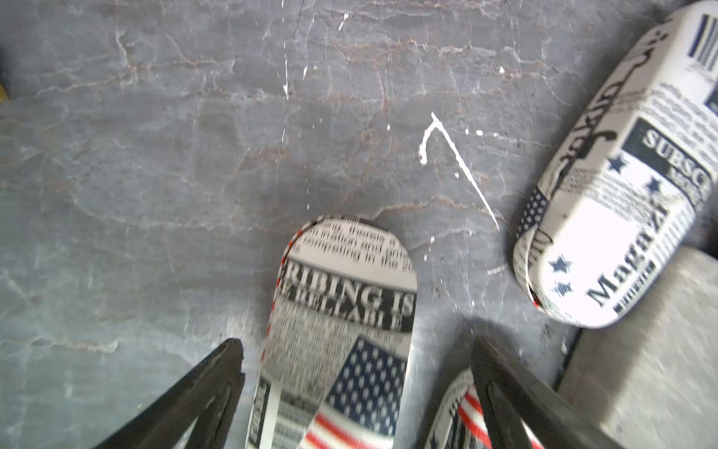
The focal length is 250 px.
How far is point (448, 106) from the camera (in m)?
0.134
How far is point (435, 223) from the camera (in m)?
0.135
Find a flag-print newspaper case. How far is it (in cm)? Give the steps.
Pixel: (335, 357)
Endpoints: (268, 326), (408, 353)
Apparent size = sqrt((408 - 268)^2 + (353 - 326)^2) = 143 px
Actual size: about 5.3 cm
Distance from the camera = focal length * actual size / apparent size = 250 * 5.3 / 143 = 9.3 cm
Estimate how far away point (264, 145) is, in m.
0.122
